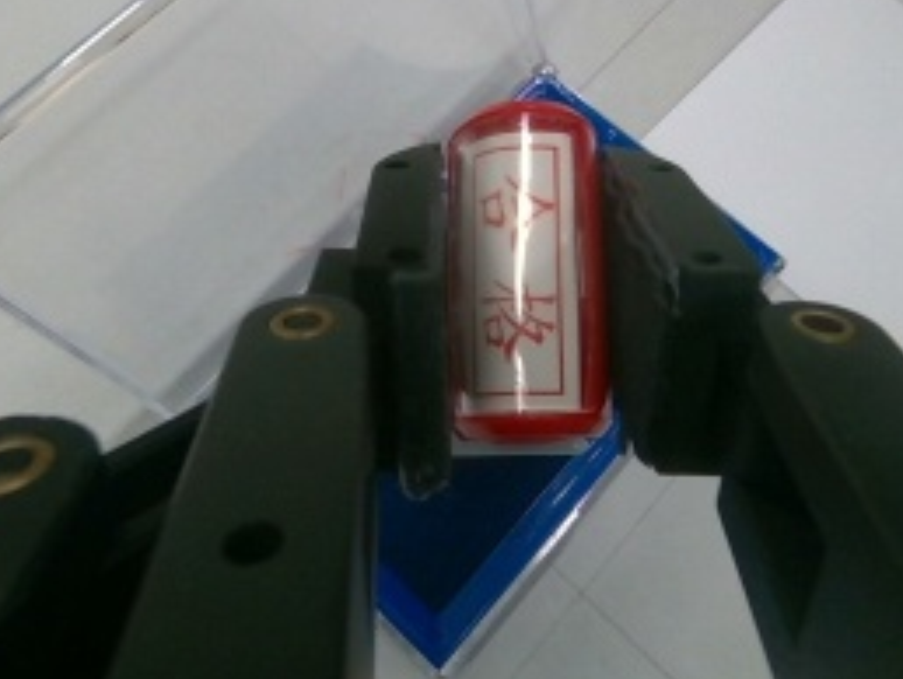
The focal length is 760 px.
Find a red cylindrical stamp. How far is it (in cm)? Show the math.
Pixel: (523, 152)
Edge pixels: (519, 102), (532, 438)
Size in pixels = √((532 - 519)² + (438 - 102)²) = 336 px
Real size ≈ 4.6 cm
Distance = focal length × real size / size in pixels = 760 × 4.6 / 336 = 10.4 cm
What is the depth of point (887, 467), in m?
0.060
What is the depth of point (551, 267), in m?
0.102
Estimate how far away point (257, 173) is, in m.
0.216
